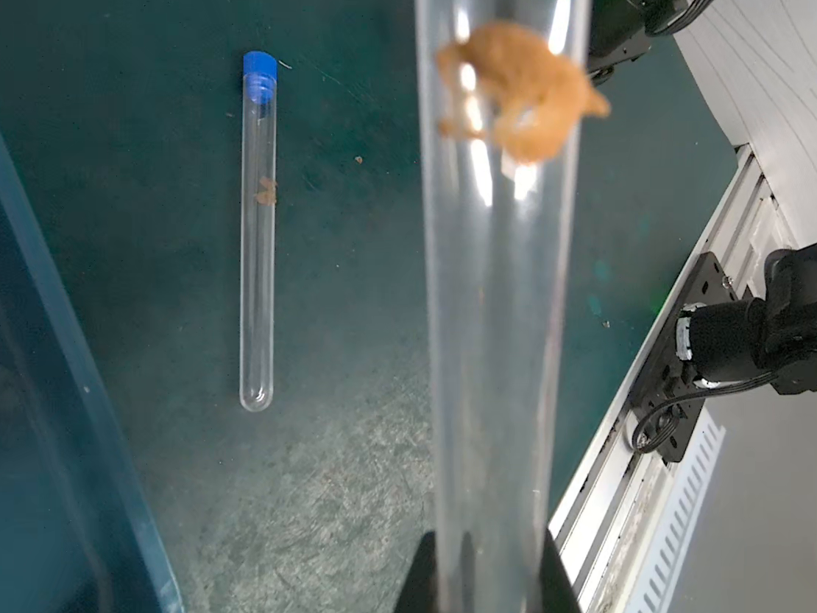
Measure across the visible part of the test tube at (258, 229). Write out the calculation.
True size ≈ 15.9 cm
Edges: (256, 410), (260, 52)
Apparent size = sqrt((260 - 256)^2 + (410 - 52)^2) = 358 px
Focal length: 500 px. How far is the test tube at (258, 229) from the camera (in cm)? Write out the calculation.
Depth = focal length * true size / apparent size = 500 * 15.9 / 358 = 22.2 cm
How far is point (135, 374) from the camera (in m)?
0.198
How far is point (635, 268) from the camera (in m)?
0.419
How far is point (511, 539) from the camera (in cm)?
8.1
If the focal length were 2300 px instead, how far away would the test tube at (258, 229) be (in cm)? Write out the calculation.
Depth = focal length * true size / apparent size = 2300 * 15.9 / 358 = 102.2 cm
